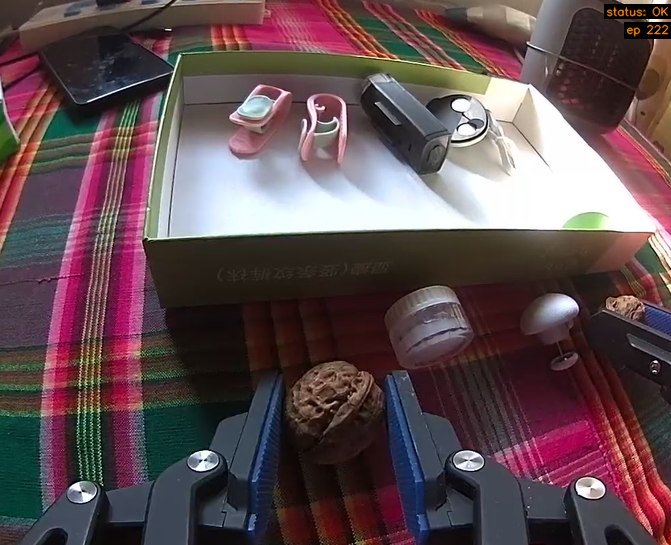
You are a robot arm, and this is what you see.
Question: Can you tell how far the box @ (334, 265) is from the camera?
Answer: 5.4 inches

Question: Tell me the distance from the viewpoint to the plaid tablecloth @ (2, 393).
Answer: 4.1 inches

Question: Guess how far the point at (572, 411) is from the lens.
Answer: 5.5 inches

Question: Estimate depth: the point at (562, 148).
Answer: 9.3 inches

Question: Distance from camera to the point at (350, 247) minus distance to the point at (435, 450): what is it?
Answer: 1.9 inches

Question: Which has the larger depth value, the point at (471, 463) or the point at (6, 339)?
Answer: the point at (6, 339)

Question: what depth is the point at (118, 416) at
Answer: 4.4 inches

